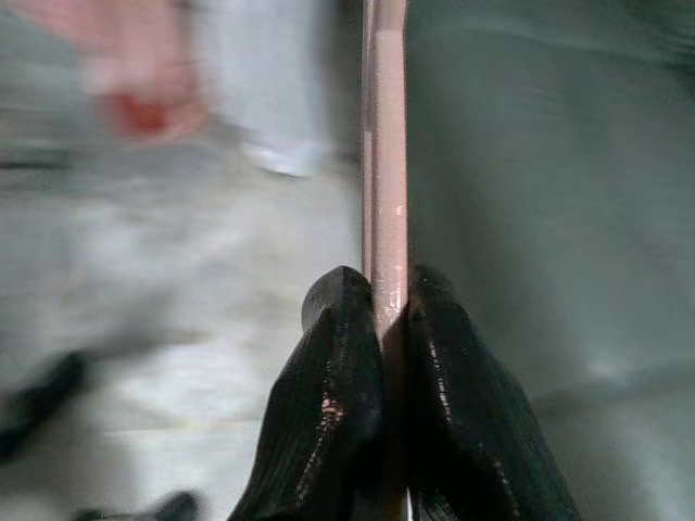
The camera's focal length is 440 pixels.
nearest to cam (the surface at (x=436, y=371)|the surface at (x=640, y=48)):
The surface at (x=436, y=371)
the surface at (x=665, y=100) depth from viewpoint:
77.0 centimetres
the surface at (x=51, y=468) depth (from camera):
72.2 centimetres
Distance (the surface at (x=51, y=468), the surface at (x=665, y=100)):
122.4 centimetres
line length the surface at (x=224, y=382) to the surface at (x=244, y=245):
25.9 centimetres
distance from camera to the surface at (x=244, y=245):
85.4 centimetres
the surface at (x=276, y=248) / the surface at (x=640, y=48) distance:
78.1 centimetres
sensor-to-surface at (x=276, y=248) distance:
86.6 centimetres
